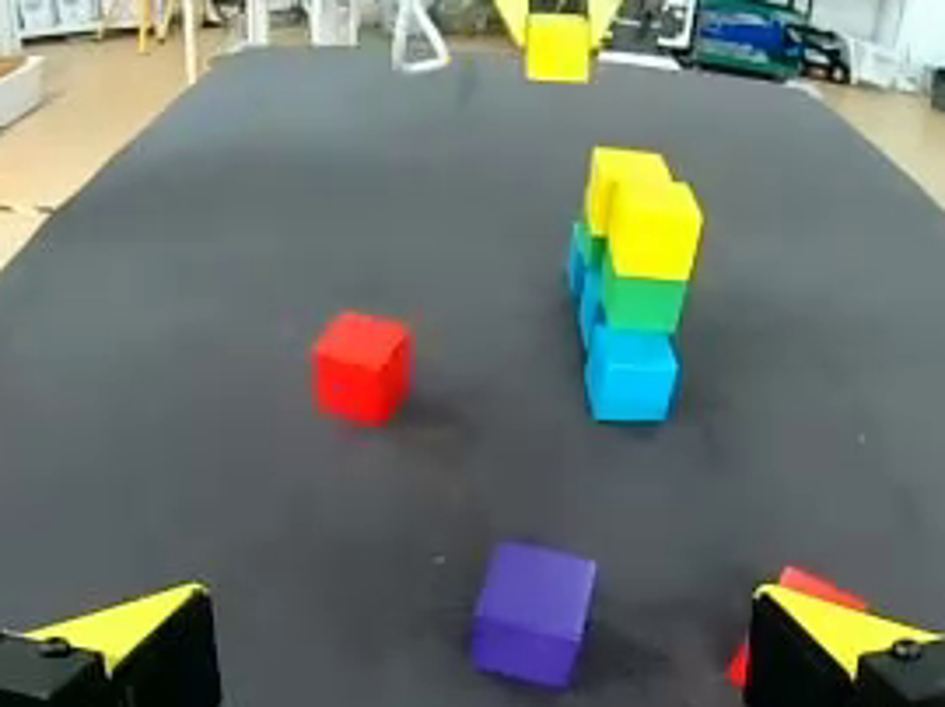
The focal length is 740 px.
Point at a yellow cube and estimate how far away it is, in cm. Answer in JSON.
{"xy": [652, 215], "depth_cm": 27.3}
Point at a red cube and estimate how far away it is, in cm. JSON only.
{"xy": [365, 348], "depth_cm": 28.2}
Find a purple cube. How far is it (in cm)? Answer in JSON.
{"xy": [530, 624], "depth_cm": 18.9}
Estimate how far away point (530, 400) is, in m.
0.307
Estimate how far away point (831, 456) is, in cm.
28.8
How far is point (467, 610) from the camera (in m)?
0.222
